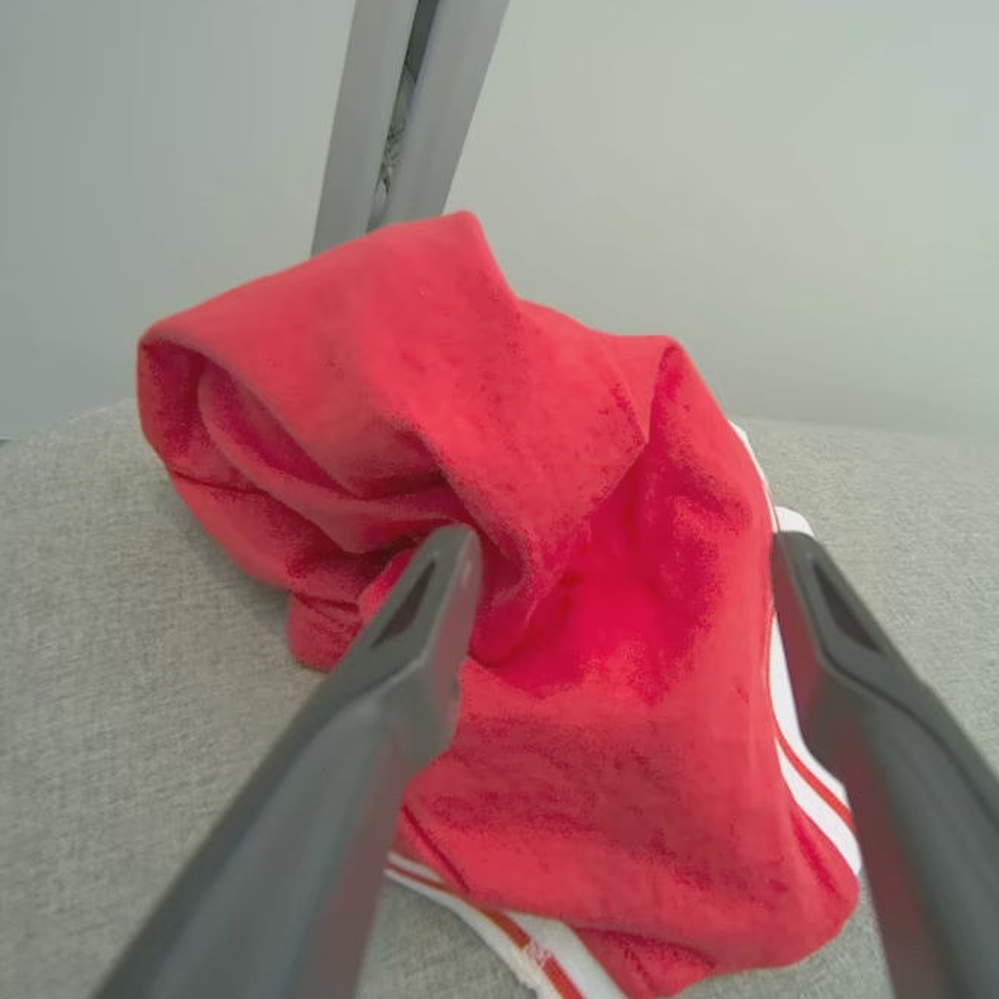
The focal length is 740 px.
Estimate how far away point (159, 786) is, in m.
0.162
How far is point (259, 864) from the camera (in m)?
0.062
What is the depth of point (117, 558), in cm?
20.3
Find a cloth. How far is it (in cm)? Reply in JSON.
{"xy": [379, 403], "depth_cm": 13.0}
